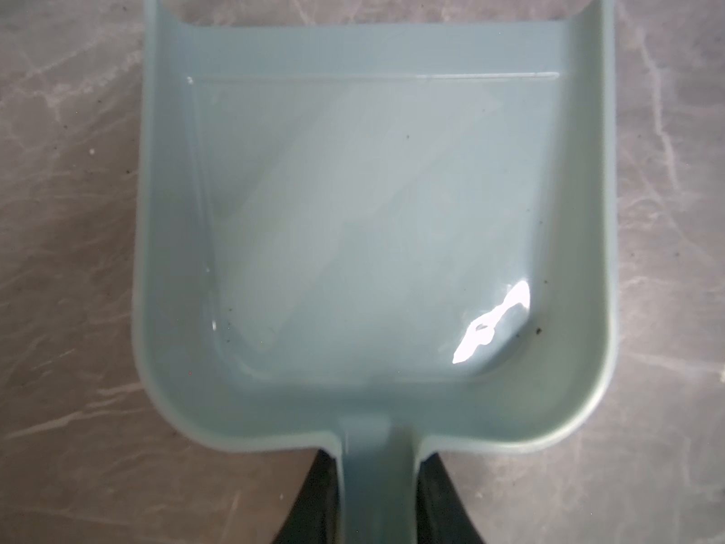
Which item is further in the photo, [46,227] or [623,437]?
[46,227]

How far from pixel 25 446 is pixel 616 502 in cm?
20.7

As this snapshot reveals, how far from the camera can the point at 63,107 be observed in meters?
0.117

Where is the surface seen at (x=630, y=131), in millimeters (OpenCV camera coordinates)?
(86, -42, 92)

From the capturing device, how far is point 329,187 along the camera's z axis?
98mm

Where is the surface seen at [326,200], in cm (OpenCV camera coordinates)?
(-1.1, -2.1, 9.8)

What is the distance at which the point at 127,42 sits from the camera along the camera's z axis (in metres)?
0.113

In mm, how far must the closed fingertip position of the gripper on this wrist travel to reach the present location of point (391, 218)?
65

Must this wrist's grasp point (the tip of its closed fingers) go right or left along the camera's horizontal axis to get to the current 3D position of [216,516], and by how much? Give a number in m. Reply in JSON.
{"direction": "left", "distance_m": 0.055}

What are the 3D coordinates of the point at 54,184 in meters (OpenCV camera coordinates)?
(-0.113, -0.030, 0.117)

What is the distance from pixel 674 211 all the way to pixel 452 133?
0.244 ft

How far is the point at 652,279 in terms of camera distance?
0.303ft

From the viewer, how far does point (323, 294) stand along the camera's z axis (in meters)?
0.099

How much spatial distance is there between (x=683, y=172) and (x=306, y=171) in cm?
12.0

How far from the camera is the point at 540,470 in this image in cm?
9.8

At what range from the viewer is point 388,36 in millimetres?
97

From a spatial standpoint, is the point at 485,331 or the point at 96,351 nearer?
the point at 485,331

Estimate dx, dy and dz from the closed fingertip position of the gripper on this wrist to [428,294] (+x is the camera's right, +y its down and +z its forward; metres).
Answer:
(0.017, -0.042, 0.002)

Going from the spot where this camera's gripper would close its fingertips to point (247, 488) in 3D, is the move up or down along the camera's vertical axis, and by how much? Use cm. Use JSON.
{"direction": "down", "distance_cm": 2.1}

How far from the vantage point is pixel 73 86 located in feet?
0.380

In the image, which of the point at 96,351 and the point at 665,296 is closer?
the point at 665,296

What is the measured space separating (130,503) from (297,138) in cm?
13.4

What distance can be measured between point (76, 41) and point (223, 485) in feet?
0.523

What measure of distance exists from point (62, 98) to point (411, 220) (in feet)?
0.442

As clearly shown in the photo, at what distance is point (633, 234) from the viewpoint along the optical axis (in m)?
0.093
